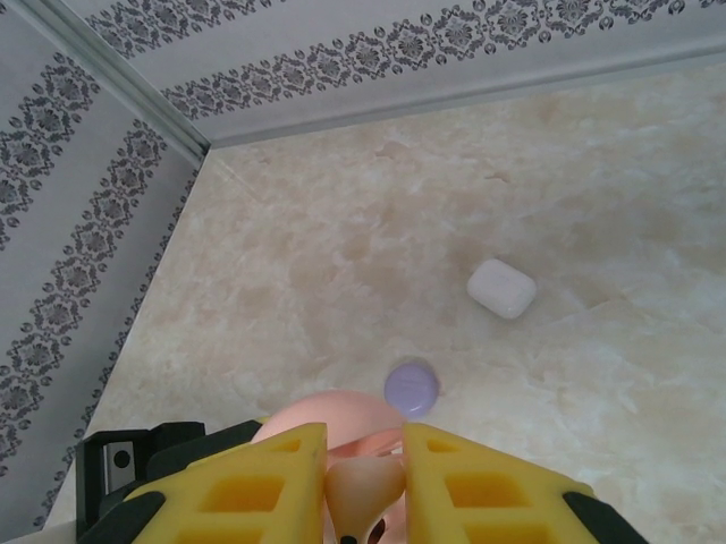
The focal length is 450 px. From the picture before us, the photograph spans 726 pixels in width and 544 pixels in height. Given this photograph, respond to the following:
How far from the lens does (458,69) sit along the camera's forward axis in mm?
553

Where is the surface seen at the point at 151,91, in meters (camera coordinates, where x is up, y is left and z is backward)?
(0.303, 0.345, -0.721)

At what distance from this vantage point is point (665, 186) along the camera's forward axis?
401 mm

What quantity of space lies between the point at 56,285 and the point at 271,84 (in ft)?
1.394

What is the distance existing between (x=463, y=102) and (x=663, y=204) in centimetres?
26.9

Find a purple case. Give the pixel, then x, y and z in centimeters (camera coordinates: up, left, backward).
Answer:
(411, 388), at (-10.1, -4.3, -40.4)

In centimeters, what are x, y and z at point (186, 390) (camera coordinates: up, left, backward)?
(-14.1, 21.9, -55.2)

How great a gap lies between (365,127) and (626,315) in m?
0.409

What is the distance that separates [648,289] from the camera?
1.215 ft

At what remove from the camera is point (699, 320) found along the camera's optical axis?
345 millimetres

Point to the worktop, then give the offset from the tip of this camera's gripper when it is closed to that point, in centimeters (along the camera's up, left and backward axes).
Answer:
(342, 249), offset (6.8, 2.6, -44.7)

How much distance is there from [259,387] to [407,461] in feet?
1.487

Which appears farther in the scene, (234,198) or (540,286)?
(234,198)

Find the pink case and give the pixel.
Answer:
(323,414)

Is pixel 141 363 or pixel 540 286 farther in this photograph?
pixel 141 363

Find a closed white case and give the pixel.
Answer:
(501,288)

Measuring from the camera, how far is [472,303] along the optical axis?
0.435m

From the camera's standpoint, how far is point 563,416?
1.173 feet

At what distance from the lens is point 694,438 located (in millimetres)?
315

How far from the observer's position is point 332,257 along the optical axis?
54.1 cm

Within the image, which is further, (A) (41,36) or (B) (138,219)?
(B) (138,219)
